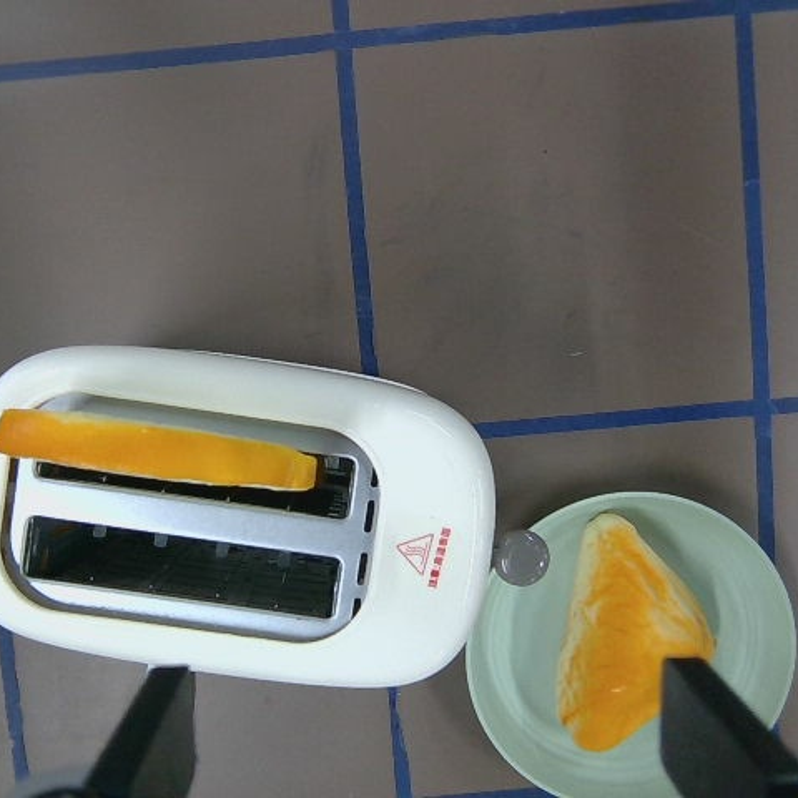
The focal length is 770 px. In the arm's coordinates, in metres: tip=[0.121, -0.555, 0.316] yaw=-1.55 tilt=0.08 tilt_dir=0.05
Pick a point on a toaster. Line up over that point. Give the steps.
Toaster: pixel (348, 581)
Spot straight below the gripper: (396, 530)
Offset right in the image ≈ -0.019 m
Offset up in the image ≈ -0.022 m
Image right, in the arm's axes = (cos(yaw), sin(yaw)) = (cos(-1.55), sin(-1.55)) = (0.021, -1.000)
Image up, in the arm's axes = (-sin(yaw), cos(yaw)) = (1.000, 0.021)
Move = offset right * image right + offset up * image up = -0.019 * (0.021, -1.000) + (-0.022) * (1.000, 0.021) = (-0.022, 0.019) m
Goal = tip + move = (0.121, -0.555) + (-0.022, 0.019) = (0.099, -0.536) m
Length of the move = sqrt((-0.022)^2 + 0.019^2) = 0.029 m
Lined up already (within 0.02 m)? 0.029 >= 0.02, so no
